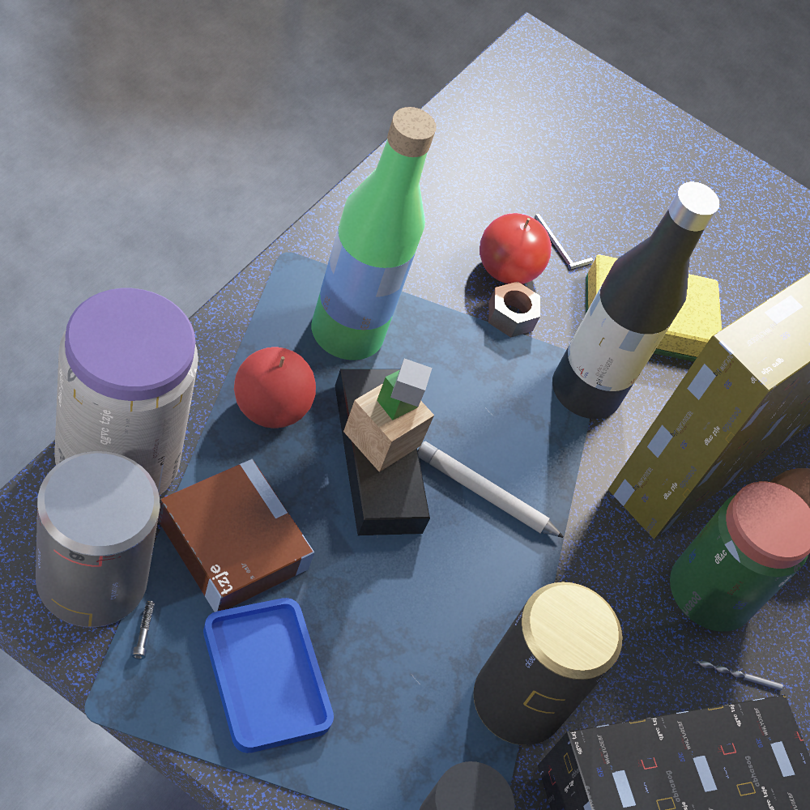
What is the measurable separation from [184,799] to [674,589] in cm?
71.0

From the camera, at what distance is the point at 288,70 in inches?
85.93

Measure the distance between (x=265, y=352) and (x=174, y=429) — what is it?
122 millimetres

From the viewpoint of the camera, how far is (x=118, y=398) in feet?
2.825

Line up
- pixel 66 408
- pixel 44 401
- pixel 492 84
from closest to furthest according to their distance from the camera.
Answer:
pixel 66 408, pixel 492 84, pixel 44 401

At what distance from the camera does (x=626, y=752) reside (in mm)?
885

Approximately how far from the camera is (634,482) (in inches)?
41.26

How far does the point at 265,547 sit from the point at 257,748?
0.448ft

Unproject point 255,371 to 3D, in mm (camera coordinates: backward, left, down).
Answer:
(-1000, 109, -24)

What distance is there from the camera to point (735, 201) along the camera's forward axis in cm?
130.1

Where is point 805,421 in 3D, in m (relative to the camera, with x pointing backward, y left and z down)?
(-1.134, -0.330, 0.014)

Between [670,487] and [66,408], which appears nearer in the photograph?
[66,408]

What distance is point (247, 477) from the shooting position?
0.976 m

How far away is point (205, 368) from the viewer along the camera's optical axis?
1056 mm

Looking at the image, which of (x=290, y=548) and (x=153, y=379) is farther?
(x=290, y=548)

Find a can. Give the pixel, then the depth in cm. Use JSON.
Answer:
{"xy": [547, 662], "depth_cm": 84.3}

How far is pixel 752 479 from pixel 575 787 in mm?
348

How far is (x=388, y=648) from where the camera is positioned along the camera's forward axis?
95.7 centimetres

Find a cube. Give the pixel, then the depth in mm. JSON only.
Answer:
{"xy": [411, 382], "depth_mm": 944}
